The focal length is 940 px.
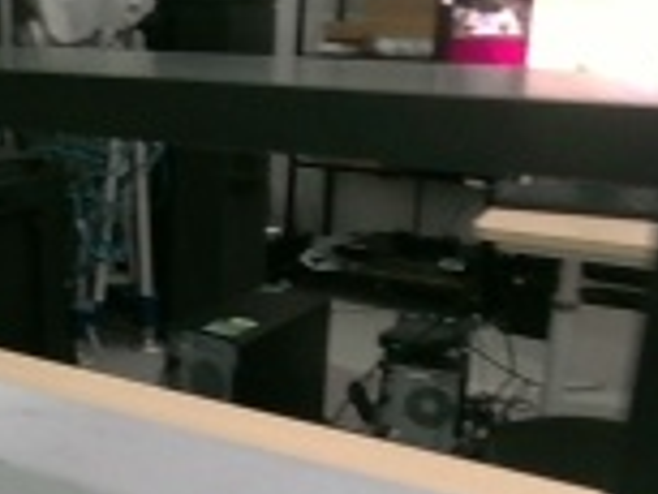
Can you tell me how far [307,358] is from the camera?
200.6cm

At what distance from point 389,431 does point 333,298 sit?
1566mm

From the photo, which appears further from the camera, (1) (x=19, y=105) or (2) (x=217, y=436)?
(2) (x=217, y=436)

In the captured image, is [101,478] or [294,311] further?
[294,311]

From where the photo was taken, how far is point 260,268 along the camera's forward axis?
2.820 meters

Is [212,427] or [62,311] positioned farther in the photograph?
[62,311]

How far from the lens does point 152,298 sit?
269.1 centimetres

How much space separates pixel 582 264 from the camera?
68.85 inches

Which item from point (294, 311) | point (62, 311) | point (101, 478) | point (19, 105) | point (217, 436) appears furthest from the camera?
point (62, 311)

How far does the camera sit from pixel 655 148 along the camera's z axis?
17.9cm

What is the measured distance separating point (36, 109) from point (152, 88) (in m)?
0.034

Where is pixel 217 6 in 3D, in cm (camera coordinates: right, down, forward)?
(-30.3, -63.5, 250.6)

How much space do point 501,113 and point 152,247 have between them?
8.390ft

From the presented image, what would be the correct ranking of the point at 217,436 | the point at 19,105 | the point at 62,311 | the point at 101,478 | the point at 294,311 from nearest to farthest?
1. the point at 19,105
2. the point at 101,478
3. the point at 217,436
4. the point at 294,311
5. the point at 62,311

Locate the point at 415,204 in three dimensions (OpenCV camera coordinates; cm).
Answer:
(29.4, -15.0, 349.4)

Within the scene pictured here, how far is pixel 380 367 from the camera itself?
1759 millimetres

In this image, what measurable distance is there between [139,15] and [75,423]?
2.333 metres

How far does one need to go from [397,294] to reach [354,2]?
1058 millimetres

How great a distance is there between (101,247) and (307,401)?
795mm

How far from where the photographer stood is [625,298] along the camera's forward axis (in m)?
1.773

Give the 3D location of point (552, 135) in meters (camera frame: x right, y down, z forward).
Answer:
(0.041, -0.020, 0.185)

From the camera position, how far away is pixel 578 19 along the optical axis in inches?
65.16

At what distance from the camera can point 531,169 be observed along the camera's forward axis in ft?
0.618
